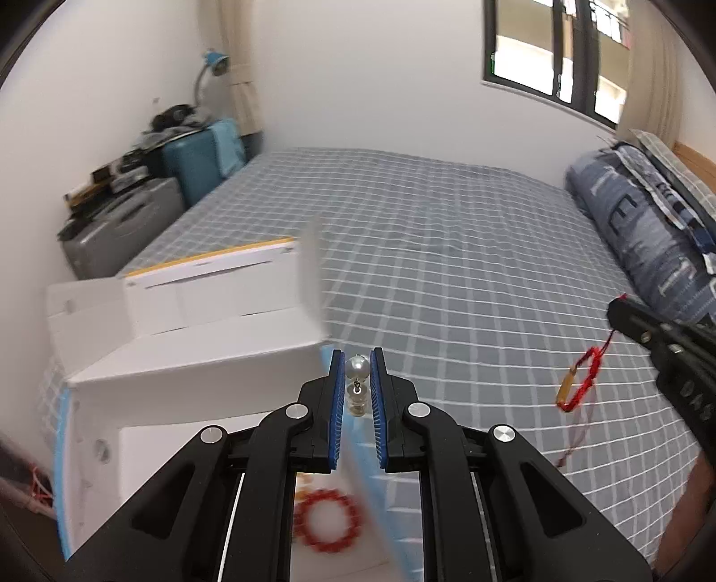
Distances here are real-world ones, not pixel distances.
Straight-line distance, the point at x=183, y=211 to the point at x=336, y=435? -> 103.5 centimetres
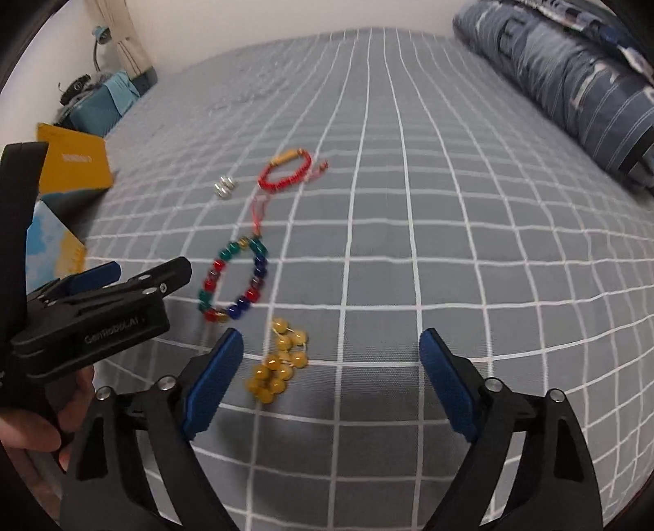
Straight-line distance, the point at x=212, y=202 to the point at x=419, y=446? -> 28.0 centimetres
